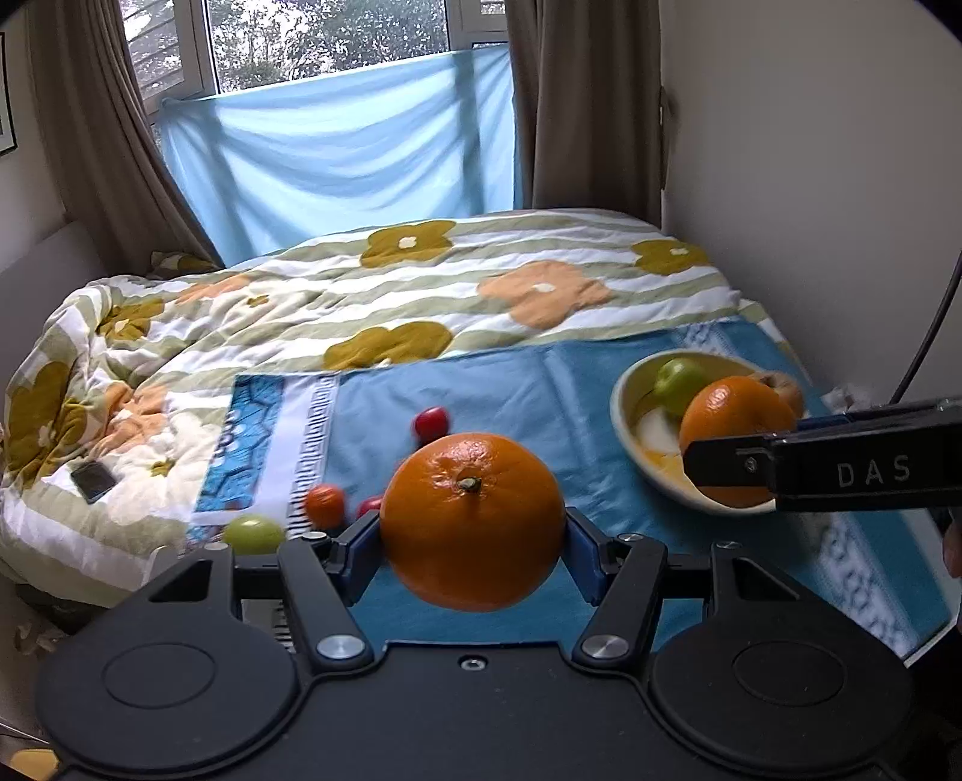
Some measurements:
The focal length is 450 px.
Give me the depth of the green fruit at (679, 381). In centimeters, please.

approximately 36.6 centimeters

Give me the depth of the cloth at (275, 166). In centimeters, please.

approximately 132.5 centimeters

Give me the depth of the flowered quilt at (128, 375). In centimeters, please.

approximately 85.0 centimeters

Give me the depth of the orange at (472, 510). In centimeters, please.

approximately 11.7 centimeters

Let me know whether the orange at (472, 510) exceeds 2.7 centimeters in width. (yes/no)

yes

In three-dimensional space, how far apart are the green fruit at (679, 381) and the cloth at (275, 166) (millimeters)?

approximately 1576 millimeters

